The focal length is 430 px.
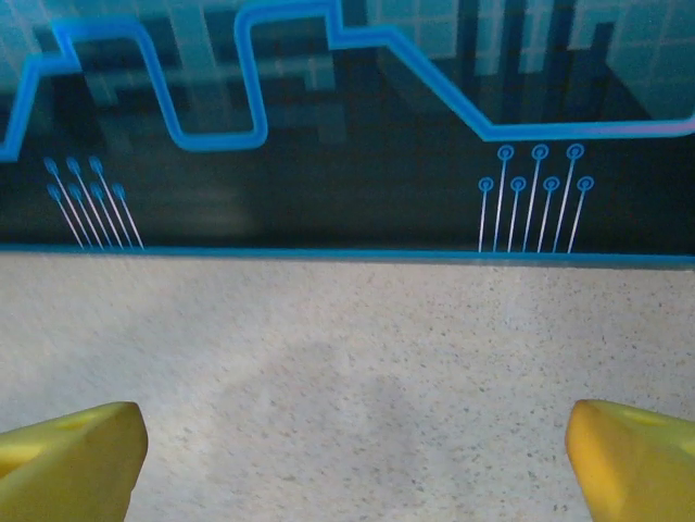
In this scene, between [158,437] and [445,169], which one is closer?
[158,437]

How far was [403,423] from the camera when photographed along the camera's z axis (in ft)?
1.189

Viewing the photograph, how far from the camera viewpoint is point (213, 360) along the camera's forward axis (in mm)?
442

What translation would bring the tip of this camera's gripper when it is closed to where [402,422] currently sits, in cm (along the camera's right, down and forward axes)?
(4.4, 10.0, 27.0)

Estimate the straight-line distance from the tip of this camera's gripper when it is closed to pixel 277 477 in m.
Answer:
0.283

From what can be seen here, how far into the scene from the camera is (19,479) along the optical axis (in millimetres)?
63

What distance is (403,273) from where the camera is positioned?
20.60 inches

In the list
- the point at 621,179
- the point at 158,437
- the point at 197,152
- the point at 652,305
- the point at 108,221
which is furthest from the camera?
the point at 108,221

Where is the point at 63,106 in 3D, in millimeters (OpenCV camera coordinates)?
(-366, -204, 539)

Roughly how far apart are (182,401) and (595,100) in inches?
20.03

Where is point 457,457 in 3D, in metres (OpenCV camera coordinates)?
(0.086, 0.151, 0.333)

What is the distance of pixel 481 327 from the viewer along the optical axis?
440 millimetres

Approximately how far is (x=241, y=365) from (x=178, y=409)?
7.0 cm

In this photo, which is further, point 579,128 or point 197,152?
point 197,152

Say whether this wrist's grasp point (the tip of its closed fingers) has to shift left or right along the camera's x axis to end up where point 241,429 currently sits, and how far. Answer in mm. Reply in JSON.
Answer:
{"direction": "left", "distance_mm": 96}

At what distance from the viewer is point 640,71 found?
409 millimetres

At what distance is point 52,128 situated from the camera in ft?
1.842

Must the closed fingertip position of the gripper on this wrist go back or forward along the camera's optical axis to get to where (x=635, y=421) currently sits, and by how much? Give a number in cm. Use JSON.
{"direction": "back", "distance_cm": 1.7}

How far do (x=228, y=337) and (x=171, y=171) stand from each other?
0.836 feet

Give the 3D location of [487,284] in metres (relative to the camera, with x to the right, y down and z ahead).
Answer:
(0.159, 0.022, 0.491)

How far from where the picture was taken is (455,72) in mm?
438

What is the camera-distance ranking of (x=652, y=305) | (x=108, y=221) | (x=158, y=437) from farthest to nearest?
(x=108, y=221) → (x=652, y=305) → (x=158, y=437)

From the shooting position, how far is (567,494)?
0.303m

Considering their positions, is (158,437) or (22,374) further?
(22,374)

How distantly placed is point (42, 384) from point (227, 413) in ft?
0.703

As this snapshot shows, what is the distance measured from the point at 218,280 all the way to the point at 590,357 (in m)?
0.430

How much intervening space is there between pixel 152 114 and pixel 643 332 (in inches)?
23.66
